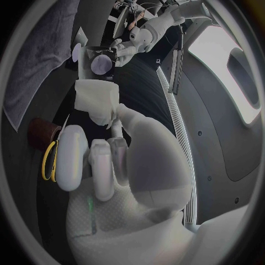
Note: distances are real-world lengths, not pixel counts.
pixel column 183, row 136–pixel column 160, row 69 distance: 2.03 meters
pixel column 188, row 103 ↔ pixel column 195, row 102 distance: 0.15 meters
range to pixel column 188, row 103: 1.23 meters
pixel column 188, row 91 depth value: 1.25 meters
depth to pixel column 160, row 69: 2.13 meters
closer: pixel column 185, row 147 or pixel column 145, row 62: Pixel column 185, row 147
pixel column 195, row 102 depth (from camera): 1.09 meters
